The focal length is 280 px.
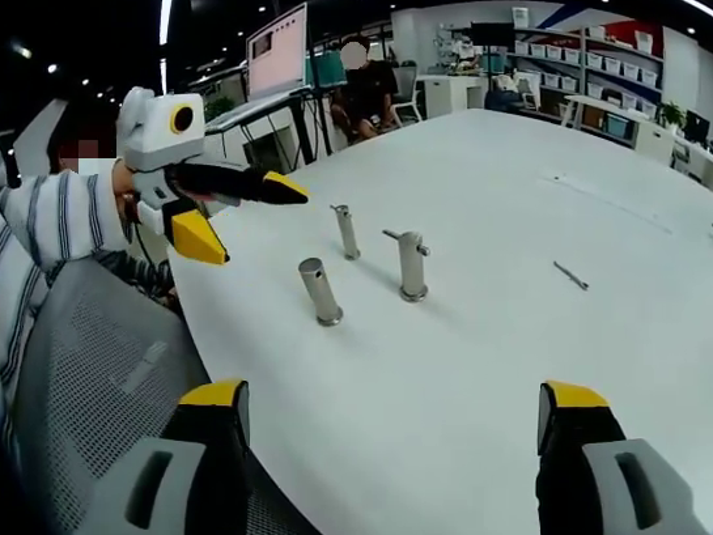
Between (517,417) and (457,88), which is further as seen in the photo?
(457,88)

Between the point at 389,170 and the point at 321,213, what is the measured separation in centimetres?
17.4

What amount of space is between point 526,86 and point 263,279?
179.86 inches

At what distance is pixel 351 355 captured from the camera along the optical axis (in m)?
0.222

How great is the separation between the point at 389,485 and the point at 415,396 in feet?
0.229

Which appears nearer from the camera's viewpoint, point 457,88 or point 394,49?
point 457,88

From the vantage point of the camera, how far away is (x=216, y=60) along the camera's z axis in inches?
144.98

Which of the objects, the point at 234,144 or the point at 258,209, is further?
the point at 234,144

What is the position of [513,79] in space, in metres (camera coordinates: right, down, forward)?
(2.291, -2.853, 2.959)

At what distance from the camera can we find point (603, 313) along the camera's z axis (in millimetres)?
187

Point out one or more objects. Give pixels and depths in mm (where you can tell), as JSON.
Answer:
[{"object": "mesh chair", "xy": [102, 377]}, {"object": "bare pin", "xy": [321, 289], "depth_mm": 224}]

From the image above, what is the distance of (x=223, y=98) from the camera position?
2408 mm

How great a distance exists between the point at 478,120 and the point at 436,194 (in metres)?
0.588

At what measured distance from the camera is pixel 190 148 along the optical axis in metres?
0.210

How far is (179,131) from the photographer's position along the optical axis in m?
0.184

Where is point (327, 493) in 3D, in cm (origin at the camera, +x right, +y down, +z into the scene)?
(-2.3, 14.9, 13.8)

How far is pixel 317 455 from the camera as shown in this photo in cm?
16.1

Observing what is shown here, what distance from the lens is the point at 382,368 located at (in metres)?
0.208
